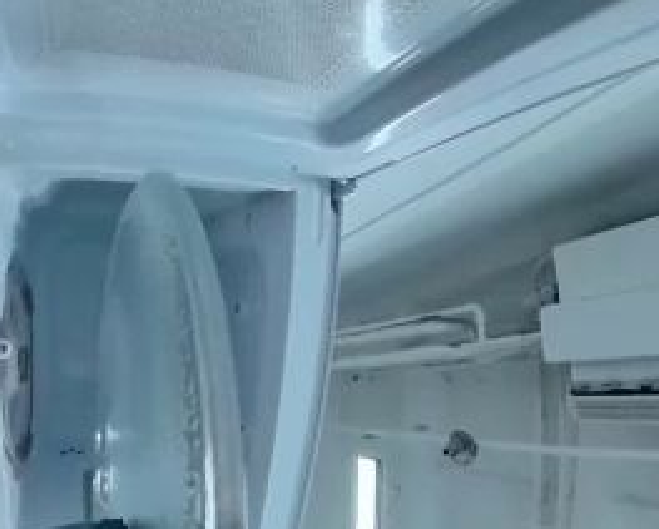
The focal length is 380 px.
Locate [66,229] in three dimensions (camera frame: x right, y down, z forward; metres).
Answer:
(-0.283, -0.053, 0.357)

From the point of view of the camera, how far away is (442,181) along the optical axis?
63.17 inches

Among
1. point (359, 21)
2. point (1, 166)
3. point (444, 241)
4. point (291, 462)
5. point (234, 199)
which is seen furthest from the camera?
point (444, 241)

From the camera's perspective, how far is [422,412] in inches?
137.91

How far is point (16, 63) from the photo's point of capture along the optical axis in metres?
0.09

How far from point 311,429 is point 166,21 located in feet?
0.78

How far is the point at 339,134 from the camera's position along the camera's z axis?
186 mm

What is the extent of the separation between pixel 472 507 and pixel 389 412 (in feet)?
3.79

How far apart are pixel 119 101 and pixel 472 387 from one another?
3.56 m

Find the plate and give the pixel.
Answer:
(166,442)

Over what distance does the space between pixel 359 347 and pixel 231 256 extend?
113.22 inches

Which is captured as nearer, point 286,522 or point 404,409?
point 286,522

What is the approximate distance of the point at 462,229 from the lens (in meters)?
2.12

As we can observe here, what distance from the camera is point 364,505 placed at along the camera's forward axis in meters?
2.76

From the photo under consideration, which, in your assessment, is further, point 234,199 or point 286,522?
point 234,199

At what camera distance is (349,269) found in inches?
107.42

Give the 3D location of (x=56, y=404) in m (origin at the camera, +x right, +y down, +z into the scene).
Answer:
(-0.307, 0.161, 0.338)

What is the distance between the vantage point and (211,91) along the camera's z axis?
0.14 meters
